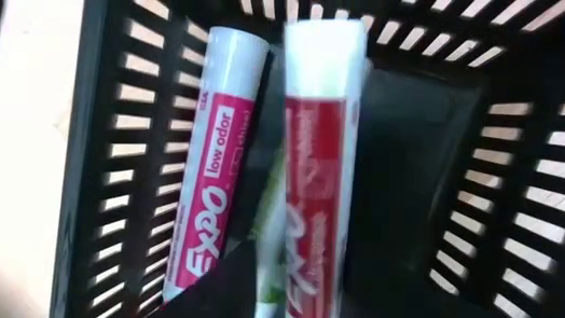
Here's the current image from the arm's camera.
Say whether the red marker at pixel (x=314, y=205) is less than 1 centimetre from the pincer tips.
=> No
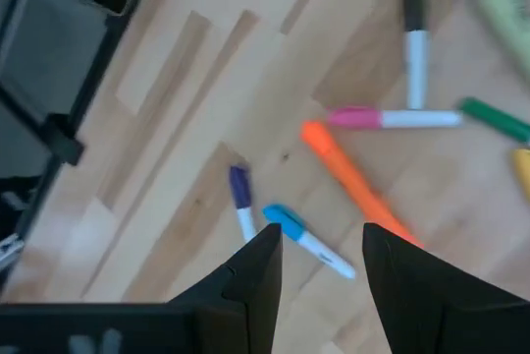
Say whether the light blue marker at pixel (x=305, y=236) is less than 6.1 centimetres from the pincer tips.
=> No
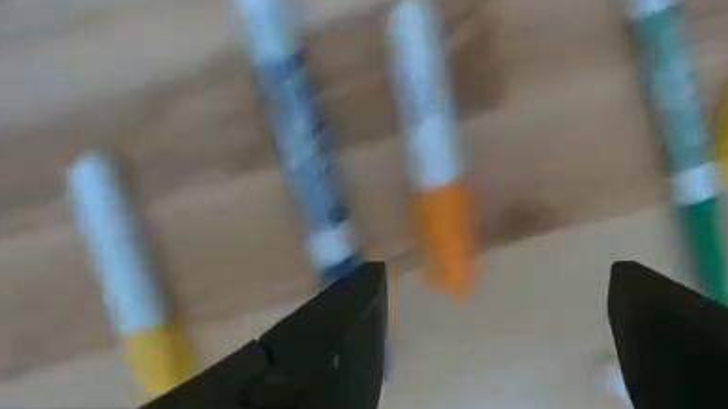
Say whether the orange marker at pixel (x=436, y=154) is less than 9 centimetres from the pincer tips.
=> Yes
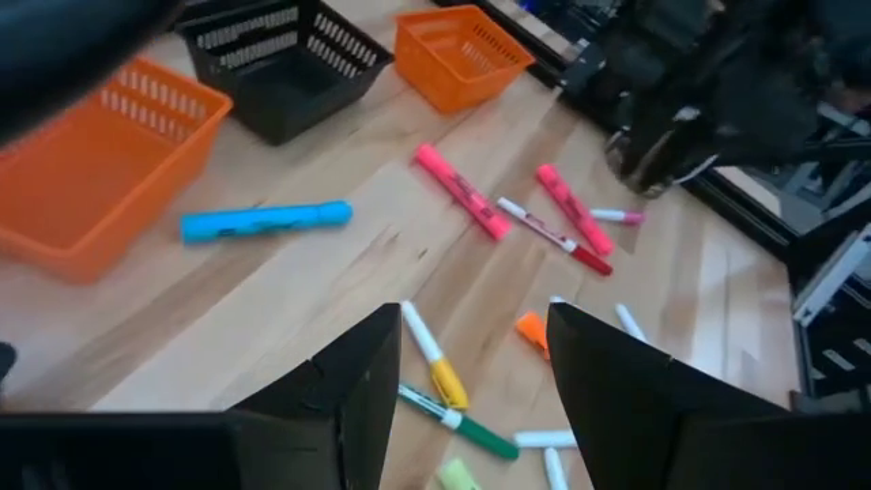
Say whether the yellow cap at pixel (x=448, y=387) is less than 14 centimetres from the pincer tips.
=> No
